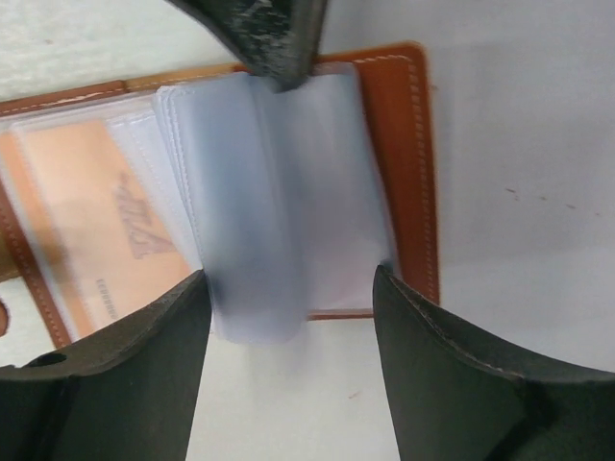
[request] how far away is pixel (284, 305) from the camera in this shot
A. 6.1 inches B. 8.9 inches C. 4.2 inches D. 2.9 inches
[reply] A.
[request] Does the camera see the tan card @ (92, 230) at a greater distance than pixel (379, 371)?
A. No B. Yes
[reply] A.
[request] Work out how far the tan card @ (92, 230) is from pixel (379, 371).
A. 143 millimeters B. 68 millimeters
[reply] A.
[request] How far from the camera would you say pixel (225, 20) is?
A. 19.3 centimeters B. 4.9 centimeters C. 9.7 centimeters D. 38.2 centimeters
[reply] C.
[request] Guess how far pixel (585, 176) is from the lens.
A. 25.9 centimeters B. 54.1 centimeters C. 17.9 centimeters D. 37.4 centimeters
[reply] C.
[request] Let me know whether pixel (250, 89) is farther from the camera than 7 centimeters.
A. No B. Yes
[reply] B.
